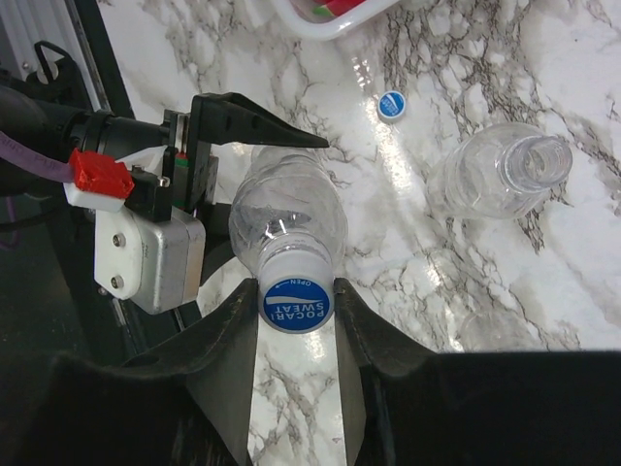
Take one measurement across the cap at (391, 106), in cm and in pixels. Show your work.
Real size ≈ 2.7 cm
Edge pixels: (377, 106), (405, 106)
Size in pixels = 405 − 377 = 28 px
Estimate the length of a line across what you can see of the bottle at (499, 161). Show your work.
Real size ≈ 6.2 cm
Edge pixels: (499, 124), (499, 217)
Size in pixels = 217 − 124 = 93 px
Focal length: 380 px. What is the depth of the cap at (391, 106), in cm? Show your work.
Distance = focal length × real size ÷ size in pixels = 380 × 2.7 ÷ 28 = 36.6 cm
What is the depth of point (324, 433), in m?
0.437
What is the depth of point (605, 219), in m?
0.375
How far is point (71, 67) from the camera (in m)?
0.459
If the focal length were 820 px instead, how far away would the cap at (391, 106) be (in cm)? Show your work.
Distance = focal length × real size ÷ size in pixels = 820 × 2.7 ÷ 28 = 79.1 cm
